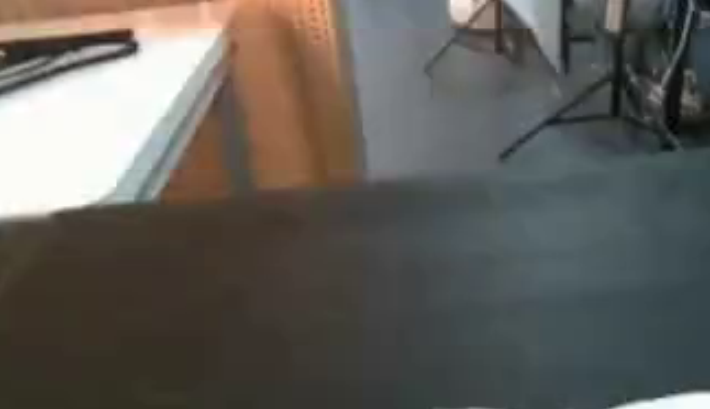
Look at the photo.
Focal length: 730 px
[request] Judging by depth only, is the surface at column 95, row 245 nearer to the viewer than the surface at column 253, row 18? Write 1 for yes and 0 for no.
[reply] 1
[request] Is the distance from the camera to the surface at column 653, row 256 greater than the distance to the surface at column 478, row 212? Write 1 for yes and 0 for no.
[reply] 0
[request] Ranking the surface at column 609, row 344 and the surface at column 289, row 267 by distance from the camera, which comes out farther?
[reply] The surface at column 289, row 267.
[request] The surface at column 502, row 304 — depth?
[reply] 0.292 meters.
